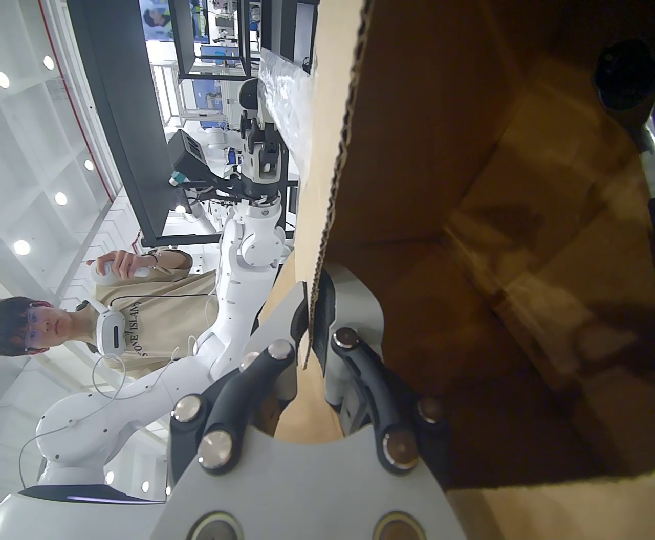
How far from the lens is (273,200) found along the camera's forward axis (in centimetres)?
38.3

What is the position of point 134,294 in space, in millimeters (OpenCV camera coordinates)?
(-629, 96, 805)

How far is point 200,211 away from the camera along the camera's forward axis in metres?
1.403

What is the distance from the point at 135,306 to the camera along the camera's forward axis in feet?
2.555

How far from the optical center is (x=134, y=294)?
805 mm

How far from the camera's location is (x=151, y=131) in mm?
589

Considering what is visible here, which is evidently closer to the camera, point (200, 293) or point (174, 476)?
point (174, 476)

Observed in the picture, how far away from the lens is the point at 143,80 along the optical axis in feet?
1.774

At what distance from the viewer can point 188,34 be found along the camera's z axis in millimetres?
1066

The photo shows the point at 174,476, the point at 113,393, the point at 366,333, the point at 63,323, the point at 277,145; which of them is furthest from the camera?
the point at 63,323

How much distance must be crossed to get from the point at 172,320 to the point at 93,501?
52.9 cm

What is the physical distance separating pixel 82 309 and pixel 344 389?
1.082 metres

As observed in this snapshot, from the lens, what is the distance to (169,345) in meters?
0.757

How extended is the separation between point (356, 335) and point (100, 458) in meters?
0.539

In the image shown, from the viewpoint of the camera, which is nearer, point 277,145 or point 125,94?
point 277,145

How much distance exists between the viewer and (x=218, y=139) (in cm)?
126.1

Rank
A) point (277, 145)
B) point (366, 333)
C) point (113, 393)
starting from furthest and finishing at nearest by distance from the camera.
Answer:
point (113, 393)
point (277, 145)
point (366, 333)

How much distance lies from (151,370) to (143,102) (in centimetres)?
82.1

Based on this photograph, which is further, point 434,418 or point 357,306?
point 357,306

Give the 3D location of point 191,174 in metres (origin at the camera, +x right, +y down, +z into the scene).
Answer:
(-0.170, -0.118, 0.312)

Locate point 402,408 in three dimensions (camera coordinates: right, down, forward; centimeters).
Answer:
(2.1, 3.8, 6.4)

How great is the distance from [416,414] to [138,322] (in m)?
0.939

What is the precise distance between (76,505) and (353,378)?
467 mm
